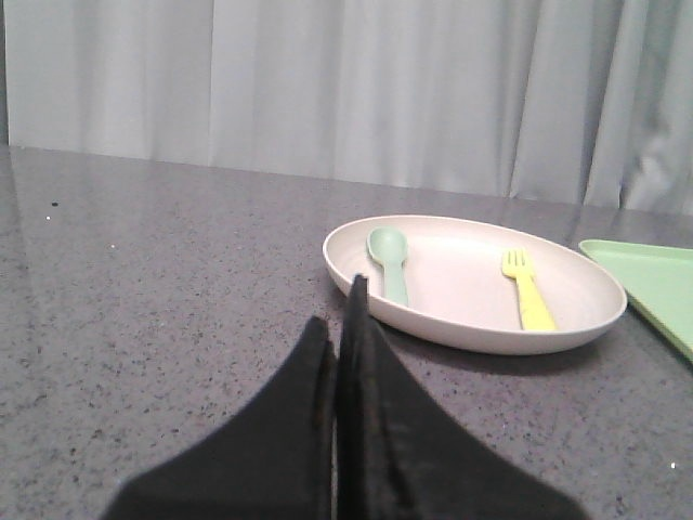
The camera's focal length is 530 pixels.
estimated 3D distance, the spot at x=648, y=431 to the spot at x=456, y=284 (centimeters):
18.0
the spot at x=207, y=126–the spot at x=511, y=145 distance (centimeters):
42.7
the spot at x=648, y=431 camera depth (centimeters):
28.1
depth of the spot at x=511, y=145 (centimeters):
74.5
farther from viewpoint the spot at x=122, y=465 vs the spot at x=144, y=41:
spot at x=144, y=41
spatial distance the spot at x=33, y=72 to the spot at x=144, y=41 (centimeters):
16.4
